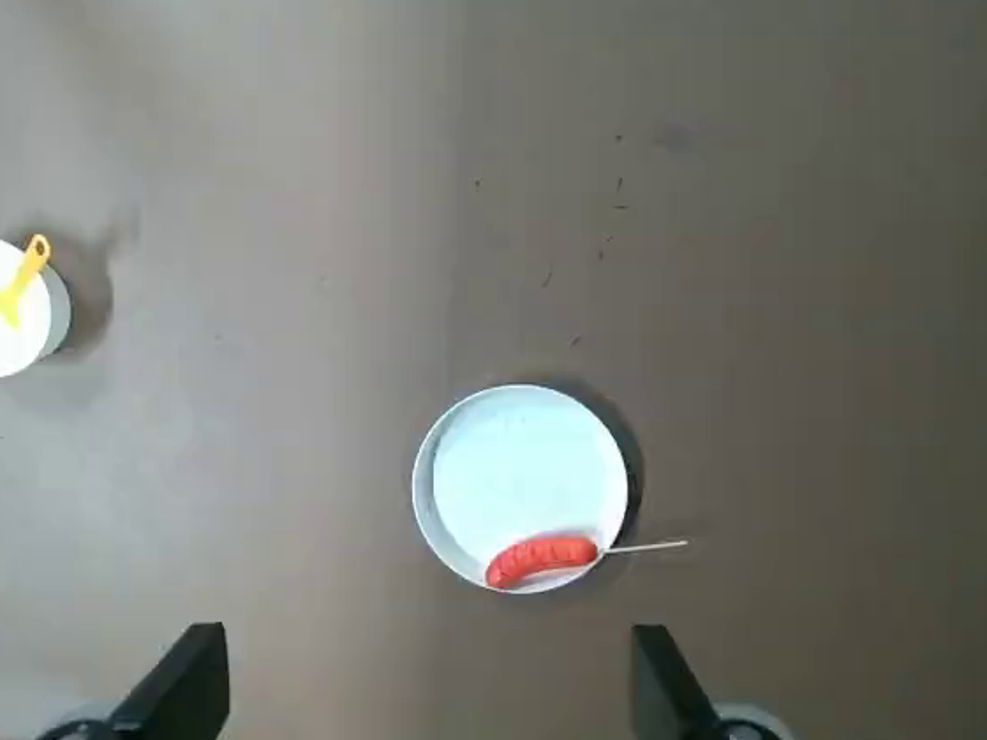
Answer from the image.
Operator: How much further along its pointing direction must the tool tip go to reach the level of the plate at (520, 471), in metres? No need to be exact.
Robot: About 0.44 metres
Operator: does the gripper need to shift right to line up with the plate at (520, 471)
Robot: Yes
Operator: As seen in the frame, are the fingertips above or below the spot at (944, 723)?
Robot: Above
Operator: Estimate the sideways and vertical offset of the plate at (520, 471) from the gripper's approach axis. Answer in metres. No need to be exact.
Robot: 0.05 metres right and 0.07 metres down
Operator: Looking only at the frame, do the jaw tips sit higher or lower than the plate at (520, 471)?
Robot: Lower
